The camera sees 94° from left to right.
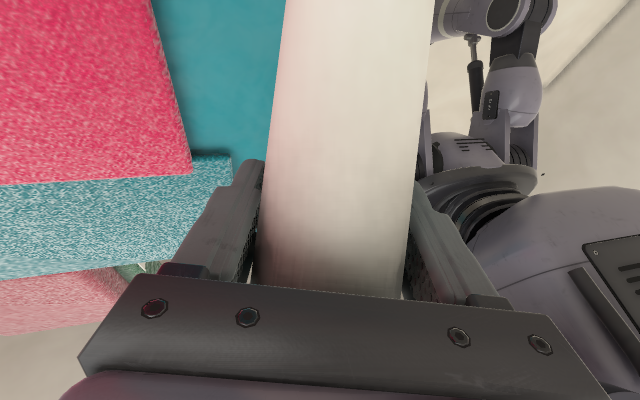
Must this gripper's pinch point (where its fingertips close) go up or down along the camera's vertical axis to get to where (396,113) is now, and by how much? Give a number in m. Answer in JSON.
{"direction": "up", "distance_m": 0.024}

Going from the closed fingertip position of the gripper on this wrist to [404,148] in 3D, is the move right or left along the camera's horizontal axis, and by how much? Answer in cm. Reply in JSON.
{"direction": "right", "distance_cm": 2.3}

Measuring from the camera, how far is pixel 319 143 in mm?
91

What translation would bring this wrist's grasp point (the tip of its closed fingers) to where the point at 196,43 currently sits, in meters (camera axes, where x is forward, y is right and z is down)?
(0.132, -0.122, -0.145)

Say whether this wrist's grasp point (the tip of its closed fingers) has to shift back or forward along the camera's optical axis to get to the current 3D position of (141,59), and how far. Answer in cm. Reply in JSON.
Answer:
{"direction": "forward", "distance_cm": 11.2}

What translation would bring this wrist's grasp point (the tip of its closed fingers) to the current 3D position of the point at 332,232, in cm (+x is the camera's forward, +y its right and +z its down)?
(-6.5, -0.1, 1.3)

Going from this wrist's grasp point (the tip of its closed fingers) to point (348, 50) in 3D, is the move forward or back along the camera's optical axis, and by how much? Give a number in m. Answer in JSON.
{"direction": "back", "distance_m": 0.063}

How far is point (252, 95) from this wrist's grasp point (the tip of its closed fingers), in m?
0.243

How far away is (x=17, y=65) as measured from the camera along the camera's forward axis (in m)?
0.248

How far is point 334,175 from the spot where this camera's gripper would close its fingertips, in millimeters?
64

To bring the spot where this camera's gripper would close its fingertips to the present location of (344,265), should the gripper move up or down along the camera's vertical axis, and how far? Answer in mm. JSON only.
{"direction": "down", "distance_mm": 23}

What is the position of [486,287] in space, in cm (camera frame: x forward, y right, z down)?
(8.9, 5.0, 2.6)

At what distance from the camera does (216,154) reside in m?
0.408

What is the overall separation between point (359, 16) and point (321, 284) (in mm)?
81

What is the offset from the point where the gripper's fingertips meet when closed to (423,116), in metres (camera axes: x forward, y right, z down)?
(0.458, 0.207, -0.167)

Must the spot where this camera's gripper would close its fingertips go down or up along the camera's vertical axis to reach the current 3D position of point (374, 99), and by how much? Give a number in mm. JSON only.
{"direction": "up", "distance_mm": 27}

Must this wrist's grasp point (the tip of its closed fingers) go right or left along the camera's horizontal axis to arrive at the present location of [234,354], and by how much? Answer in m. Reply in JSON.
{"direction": "left", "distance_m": 0.019}

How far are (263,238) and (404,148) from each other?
56 mm

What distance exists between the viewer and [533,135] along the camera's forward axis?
70.8 centimetres

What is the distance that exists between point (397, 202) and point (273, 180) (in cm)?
4.2
